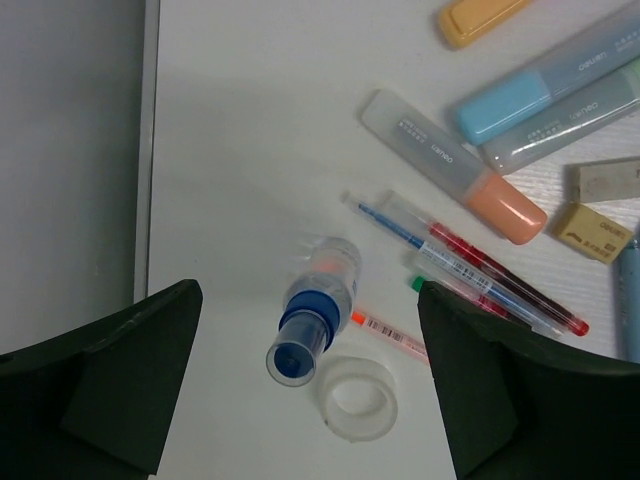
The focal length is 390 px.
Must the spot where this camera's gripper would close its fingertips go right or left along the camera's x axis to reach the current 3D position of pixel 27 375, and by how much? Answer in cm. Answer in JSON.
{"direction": "left", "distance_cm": 4.3}

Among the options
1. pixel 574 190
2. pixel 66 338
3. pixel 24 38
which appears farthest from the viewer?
pixel 24 38

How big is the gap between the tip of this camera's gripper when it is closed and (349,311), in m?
0.032

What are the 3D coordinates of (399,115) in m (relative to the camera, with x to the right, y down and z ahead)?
(0.043, -0.073, 0.219)

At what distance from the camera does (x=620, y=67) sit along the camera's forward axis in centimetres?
19.3

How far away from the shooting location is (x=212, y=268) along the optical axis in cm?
26.4

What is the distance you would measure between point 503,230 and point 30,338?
0.334m

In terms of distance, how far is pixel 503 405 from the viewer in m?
0.081

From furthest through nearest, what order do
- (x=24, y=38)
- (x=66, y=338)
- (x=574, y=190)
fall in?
1. (x=24, y=38)
2. (x=574, y=190)
3. (x=66, y=338)

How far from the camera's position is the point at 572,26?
0.665 feet

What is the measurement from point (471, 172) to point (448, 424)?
142 millimetres

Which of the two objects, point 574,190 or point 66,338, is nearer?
point 66,338

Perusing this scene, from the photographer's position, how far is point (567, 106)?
199 mm

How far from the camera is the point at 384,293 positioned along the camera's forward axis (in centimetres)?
24.8

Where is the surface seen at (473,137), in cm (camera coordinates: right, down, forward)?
(8.1, -5.8, 20.9)

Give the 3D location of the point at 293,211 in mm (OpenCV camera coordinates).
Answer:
(-18, -21, 247)

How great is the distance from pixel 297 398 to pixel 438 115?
0.675ft

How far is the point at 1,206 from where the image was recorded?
0.246 m

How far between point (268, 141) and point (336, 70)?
58 mm

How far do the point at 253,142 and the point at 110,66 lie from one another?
0.535ft

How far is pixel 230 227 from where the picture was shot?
0.841 feet

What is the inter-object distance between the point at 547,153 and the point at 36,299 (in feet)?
1.157

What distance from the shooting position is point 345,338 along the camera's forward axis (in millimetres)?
258

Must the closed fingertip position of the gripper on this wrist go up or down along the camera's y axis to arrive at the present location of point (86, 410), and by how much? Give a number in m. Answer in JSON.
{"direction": "down", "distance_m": 0.017}

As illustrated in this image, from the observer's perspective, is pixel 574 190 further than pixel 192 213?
No

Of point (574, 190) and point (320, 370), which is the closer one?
point (574, 190)

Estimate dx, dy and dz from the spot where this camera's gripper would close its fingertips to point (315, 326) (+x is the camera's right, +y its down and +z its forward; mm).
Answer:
(3, 13, -9)
